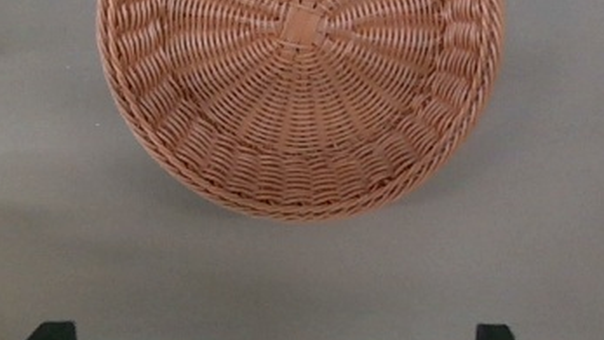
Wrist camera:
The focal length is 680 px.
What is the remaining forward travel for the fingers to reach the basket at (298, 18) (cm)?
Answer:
Approx. 38.0 cm.
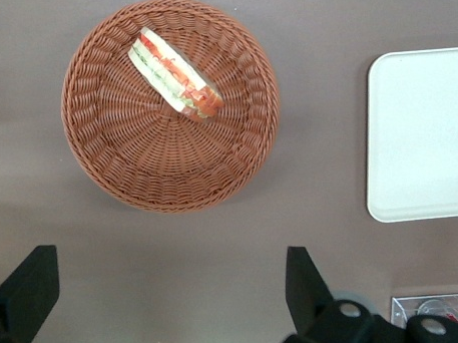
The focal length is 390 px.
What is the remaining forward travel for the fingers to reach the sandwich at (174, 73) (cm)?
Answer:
Approx. 31.3 cm.
